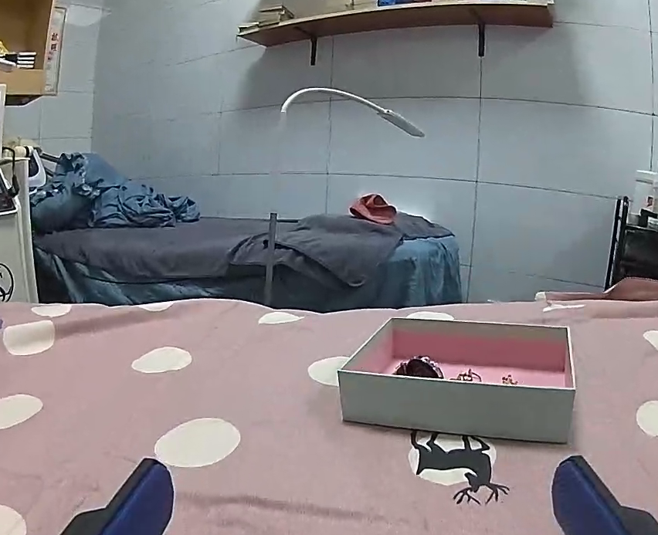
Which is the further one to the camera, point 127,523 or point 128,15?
point 128,15

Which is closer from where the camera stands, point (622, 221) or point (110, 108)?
point (622, 221)

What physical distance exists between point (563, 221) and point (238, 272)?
1.050m

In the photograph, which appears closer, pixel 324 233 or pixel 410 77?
pixel 324 233

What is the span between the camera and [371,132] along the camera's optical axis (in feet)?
5.766

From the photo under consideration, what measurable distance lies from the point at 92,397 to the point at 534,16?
5.187 feet

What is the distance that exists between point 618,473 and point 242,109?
208.3 cm

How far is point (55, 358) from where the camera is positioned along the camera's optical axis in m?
0.497

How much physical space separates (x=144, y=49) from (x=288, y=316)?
239.1 centimetres

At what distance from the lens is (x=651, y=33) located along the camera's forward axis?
1.168 meters

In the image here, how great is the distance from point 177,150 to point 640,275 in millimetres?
2130

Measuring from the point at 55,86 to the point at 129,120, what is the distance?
607 mm

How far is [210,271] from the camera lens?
1242 mm

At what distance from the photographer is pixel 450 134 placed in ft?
5.266

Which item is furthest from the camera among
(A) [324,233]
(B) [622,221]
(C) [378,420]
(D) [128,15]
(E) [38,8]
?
(D) [128,15]

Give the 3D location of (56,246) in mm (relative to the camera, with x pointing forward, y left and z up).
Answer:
(1673, 1084, 110)

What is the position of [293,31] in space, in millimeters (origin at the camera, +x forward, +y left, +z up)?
(1758, 153, 962)

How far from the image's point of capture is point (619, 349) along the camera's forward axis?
1.560 feet

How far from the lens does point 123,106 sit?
2.520 metres

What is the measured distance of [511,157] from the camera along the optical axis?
1.504 metres

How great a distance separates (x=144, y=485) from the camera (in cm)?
9.3

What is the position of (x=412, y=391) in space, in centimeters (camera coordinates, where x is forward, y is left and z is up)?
(37.2, -6.8, -10.0)

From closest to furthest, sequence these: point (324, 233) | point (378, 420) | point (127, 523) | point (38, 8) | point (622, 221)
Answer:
point (127, 523) < point (378, 420) < point (622, 221) < point (324, 233) < point (38, 8)
